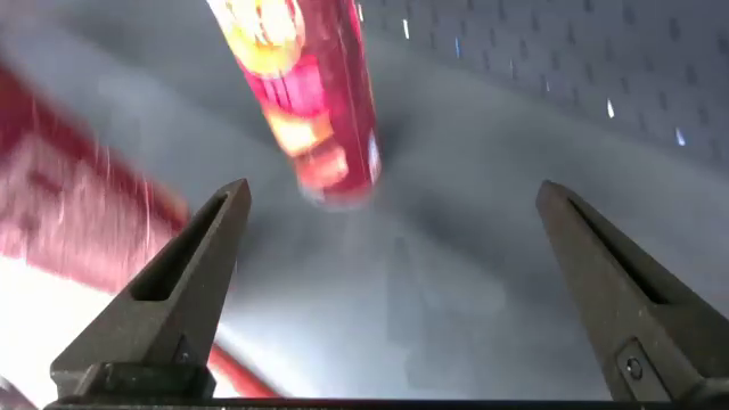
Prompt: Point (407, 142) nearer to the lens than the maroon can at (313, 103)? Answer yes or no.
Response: no

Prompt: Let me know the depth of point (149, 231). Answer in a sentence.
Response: The camera is separated from point (149, 231) by 6.9 in.

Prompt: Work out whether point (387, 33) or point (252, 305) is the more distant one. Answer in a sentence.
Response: Between point (387, 33) and point (252, 305), the one lying at greater depth is point (387, 33).

